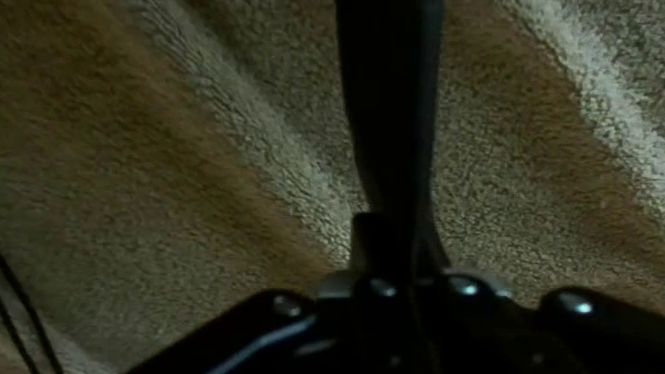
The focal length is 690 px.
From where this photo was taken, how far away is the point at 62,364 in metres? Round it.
0.33 m or so.
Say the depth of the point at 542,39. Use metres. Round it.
About 0.28 m from the camera.
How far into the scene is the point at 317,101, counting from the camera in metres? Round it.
The point at 317,101 sits about 0.29 m away.
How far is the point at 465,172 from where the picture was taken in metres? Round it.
I'd say 0.32 m.
